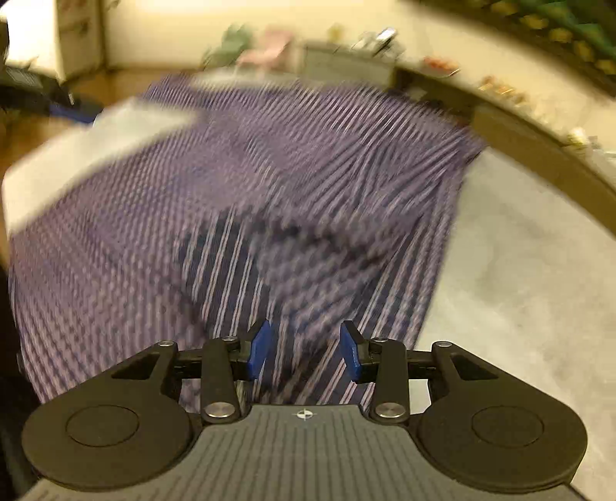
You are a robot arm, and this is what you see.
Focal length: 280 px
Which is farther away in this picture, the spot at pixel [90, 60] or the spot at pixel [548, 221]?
The spot at pixel [90, 60].

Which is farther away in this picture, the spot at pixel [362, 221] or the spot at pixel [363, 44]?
The spot at pixel [363, 44].

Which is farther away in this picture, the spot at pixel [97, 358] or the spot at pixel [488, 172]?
The spot at pixel [488, 172].

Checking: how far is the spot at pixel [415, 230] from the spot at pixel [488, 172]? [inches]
10.6 in.

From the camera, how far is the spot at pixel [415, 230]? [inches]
11.1 in.

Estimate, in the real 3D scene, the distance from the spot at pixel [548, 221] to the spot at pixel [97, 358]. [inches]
23.2 in.

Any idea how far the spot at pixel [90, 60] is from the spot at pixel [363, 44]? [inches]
180.9 in.

